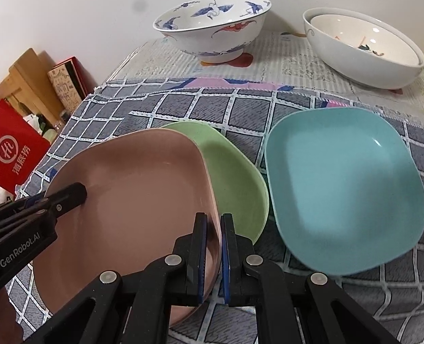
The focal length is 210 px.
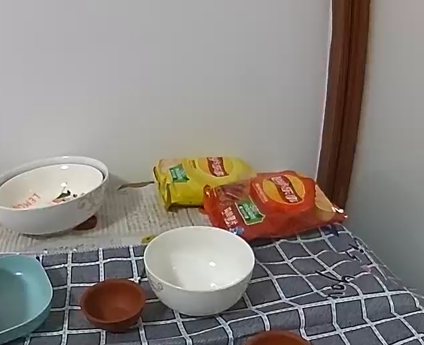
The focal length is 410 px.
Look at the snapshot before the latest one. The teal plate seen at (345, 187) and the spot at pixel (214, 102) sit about 15.6 cm from each other.
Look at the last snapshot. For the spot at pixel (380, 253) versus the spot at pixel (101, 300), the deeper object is the spot at pixel (380, 253).
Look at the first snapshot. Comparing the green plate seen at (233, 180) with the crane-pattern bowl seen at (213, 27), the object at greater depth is the crane-pattern bowl.
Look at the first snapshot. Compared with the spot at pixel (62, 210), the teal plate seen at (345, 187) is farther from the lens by 2.7 cm.
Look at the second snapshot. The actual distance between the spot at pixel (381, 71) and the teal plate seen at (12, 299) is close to 69.5 cm.
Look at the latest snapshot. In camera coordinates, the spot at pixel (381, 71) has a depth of 68.9 cm.
